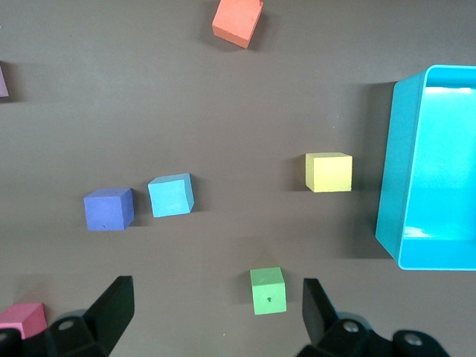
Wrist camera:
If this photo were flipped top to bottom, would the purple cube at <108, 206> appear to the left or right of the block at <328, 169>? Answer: Left.
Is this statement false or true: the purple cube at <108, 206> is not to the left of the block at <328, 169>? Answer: False.
